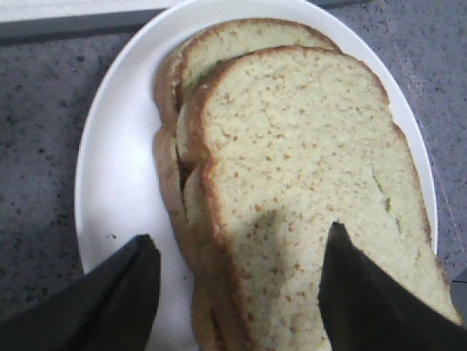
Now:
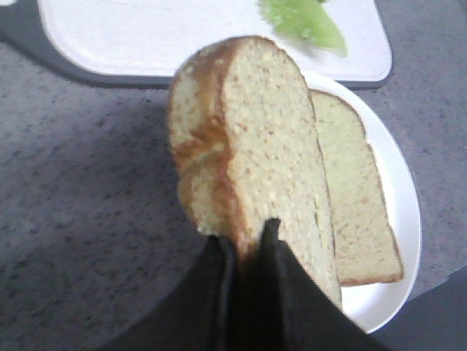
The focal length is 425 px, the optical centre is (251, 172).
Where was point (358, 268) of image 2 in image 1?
hidden
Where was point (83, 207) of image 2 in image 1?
out of view
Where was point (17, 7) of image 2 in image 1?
out of view
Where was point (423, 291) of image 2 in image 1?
hidden
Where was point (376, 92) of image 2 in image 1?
[368, 7]
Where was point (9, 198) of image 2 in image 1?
out of view
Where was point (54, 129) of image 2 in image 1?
out of view
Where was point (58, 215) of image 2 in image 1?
out of view
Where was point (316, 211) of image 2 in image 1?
moved
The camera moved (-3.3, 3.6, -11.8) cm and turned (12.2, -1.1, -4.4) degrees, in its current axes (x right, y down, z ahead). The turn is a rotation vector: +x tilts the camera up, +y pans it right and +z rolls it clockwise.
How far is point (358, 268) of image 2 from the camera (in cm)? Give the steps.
Match in image 1: hidden, so can't triangulate
Estimated depth ~ 28.6 cm
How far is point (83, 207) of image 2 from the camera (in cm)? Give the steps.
Match in image 1: out of view, so can't triangulate
Estimated depth ~ 21.9 cm
